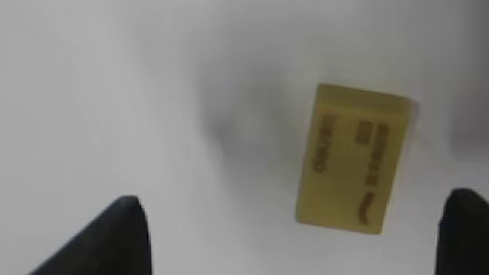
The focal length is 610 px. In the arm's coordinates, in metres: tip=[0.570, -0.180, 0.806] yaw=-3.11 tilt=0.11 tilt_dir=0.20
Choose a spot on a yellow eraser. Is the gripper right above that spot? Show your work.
Yellow eraser: at (358, 126)
Spot straight below the gripper: (303, 193)
Gap right in the image ≈ 0.012 m
Gap up in the image ≈ 0.017 m
Image right, in the arm's axes = (cos(yaw), sin(yaw)) = (cos(-3.11), sin(-3.11)) = (-1.000, -0.032)
Image up, in the arm's axes = (-sin(yaw), cos(yaw)) = (0.032, -1.000)
Move = gap right × image right + gap up × image up = 0.012 × (-1.000, -0.032) + 0.017 × (0.032, -1.000) = (-0.011, -0.017) m
Target = tip + move = (0.570, -0.180) + (-0.011, -0.017) = (0.559, -0.197) m
Distance to move = √((-0.011)² + (-0.017)²) = 0.02025 m
Lined up (within 0.02 m)? 0.02025 ≥ 0.02, so no
